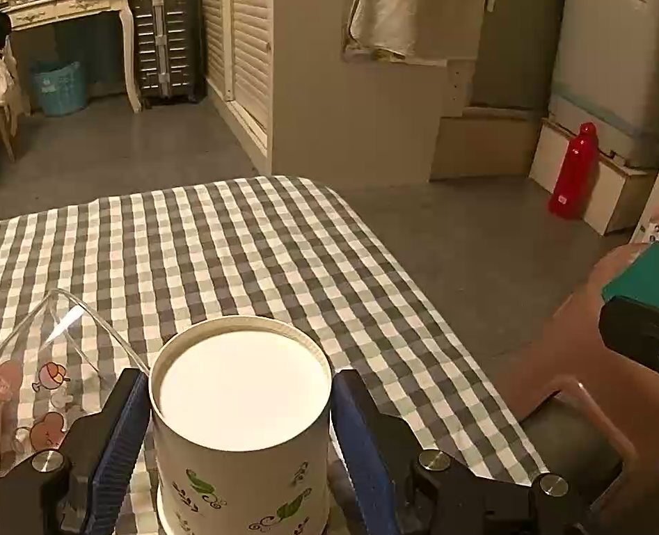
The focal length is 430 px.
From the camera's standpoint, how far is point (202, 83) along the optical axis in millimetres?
2145

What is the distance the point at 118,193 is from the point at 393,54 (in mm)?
1013

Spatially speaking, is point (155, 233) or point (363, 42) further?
point (363, 42)

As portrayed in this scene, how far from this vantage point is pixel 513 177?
5.729 ft

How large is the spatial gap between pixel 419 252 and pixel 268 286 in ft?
3.296

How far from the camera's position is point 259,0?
1179 millimetres

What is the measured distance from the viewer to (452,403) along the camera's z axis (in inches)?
8.37

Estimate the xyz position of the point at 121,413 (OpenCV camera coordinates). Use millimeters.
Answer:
(-46, 34, 85)

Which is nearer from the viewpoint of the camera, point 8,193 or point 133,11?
point 8,193

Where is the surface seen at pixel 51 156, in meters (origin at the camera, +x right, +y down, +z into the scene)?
(-1.179, -0.495, 1.529)

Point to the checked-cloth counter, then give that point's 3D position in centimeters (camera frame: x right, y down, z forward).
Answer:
(186, 268), at (-9.5, 0.0, 27.3)

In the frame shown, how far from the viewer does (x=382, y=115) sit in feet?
4.291

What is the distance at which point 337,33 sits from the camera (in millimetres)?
1080

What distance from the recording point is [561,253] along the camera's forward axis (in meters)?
1.328

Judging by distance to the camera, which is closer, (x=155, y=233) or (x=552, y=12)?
(x=155, y=233)

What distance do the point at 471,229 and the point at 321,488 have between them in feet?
4.377

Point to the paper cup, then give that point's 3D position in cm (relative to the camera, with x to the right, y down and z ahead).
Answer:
[245, 445], at (-2.0, 4.5, 10.0)

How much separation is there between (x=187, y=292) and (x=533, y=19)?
1689 mm

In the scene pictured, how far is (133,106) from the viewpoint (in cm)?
194.1
